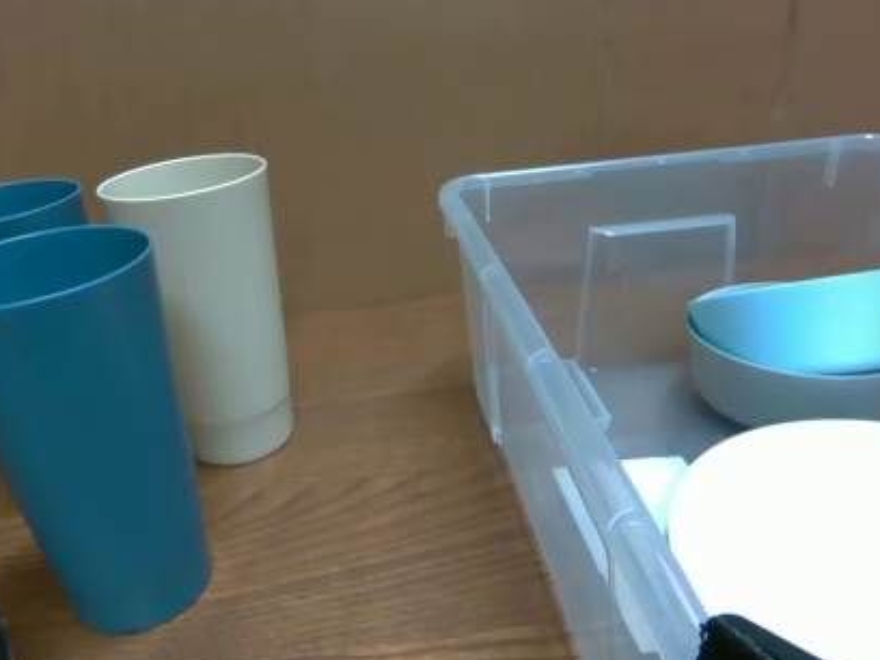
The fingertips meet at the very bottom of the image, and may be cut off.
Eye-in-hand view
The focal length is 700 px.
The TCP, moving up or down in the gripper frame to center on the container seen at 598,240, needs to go 36 millimetres down.
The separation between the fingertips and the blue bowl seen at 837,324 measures 351 millimetres.
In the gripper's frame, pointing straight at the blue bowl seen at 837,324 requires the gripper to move down.
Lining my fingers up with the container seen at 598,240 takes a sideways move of 149 millimetres right.
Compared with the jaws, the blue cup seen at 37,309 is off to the left.
